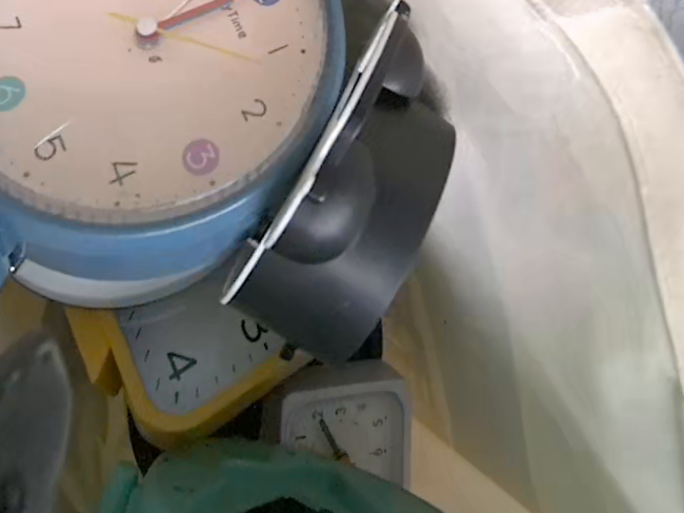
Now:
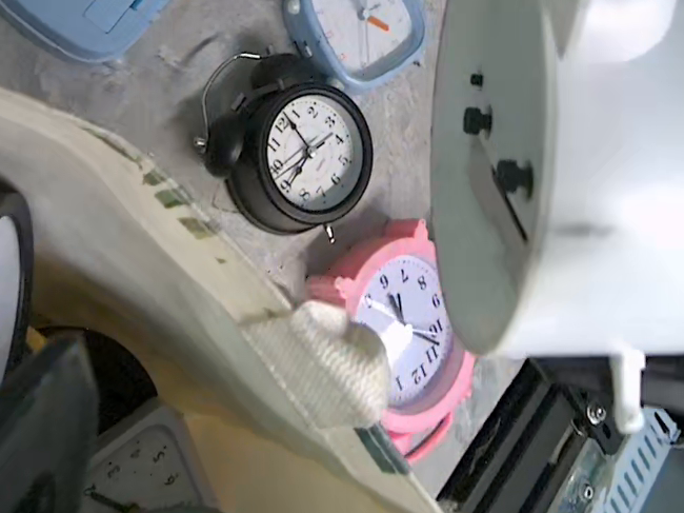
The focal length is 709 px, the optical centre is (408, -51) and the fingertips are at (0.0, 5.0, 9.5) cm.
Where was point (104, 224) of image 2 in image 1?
[533, 207]
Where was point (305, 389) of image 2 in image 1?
out of view
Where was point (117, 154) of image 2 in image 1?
out of view
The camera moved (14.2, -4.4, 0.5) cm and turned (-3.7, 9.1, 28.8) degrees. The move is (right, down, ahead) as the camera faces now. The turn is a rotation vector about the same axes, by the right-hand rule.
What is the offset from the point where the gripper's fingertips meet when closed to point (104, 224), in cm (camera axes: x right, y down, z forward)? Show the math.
In image 1: (533, 207)
Lens distortion: small
Corrected for the turn = (533, 207) rotated by (3.7, -9.1, -28.8) degrees = (515, 91)
Disparity in x = 515 - 104 = 411 px
Pixels from centre = 515 - 408 = 107 px
Depth = (focal length * move right - pixels from centre * move ahead) / disparity = (709 * 14.2 - 107 * 0.5) / 411 = (10067.8 - 53.5) / 411 = 10014.3 / 411 = 24.4 cm
Right of the camera: about -10.4 cm
Down from the camera: about 8.8 cm
Offset = (right, down, depth) - fingertips = (-10.4, 8.8, 24.4) - (0.0, 5.0, 9.5) = (-10.4, 3.8, 14.9) cm
Between the fingers? no
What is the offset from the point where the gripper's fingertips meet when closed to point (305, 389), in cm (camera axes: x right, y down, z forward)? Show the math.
In image 1: out of view, so can't triangulate
Depth by eye: about 21.1 cm
Right of the camera: about -3.0 cm
Down from the camera: about 12.2 cm
Offset = (right, down, depth) - fingertips = (-3.0, 12.2, 21.1) - (0.0, 5.0, 9.5) = (-3.0, 7.2, 11.6) cm
Between the fingers? no
